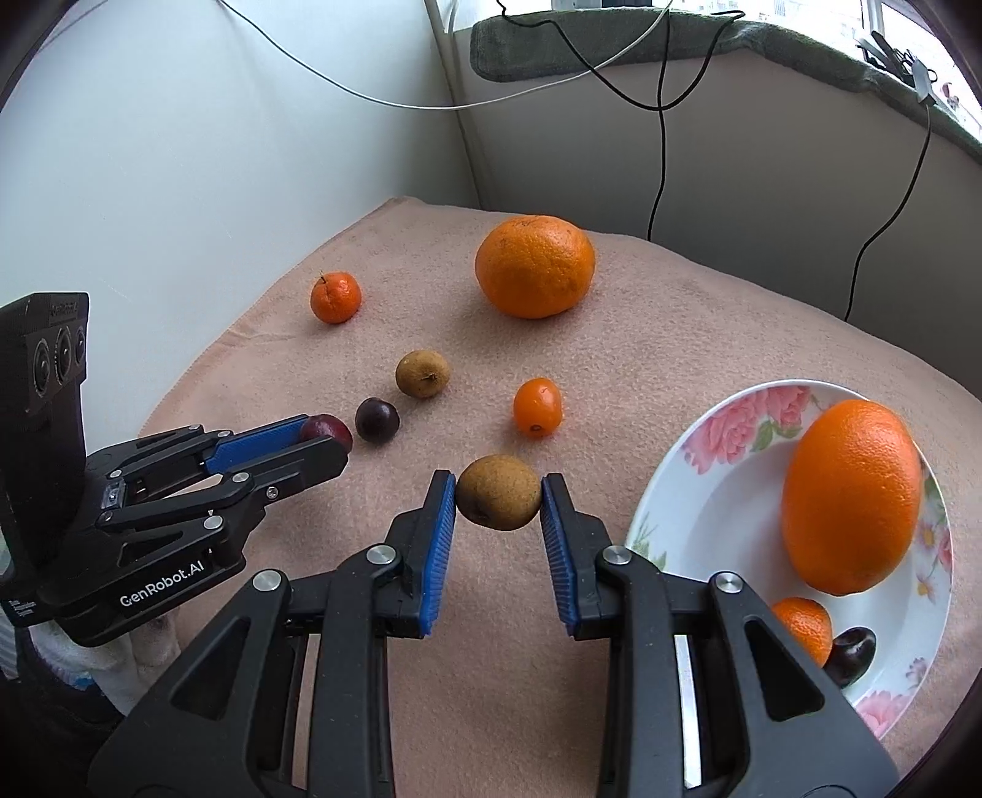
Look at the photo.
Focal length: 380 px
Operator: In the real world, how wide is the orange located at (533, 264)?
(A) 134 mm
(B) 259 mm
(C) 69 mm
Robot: C
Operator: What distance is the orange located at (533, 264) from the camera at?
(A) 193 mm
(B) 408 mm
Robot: A
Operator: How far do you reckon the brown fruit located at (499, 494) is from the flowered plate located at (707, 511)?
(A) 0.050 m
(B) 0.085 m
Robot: B
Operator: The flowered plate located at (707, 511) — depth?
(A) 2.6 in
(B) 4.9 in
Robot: B
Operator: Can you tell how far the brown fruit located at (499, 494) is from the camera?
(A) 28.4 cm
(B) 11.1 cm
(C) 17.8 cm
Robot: B
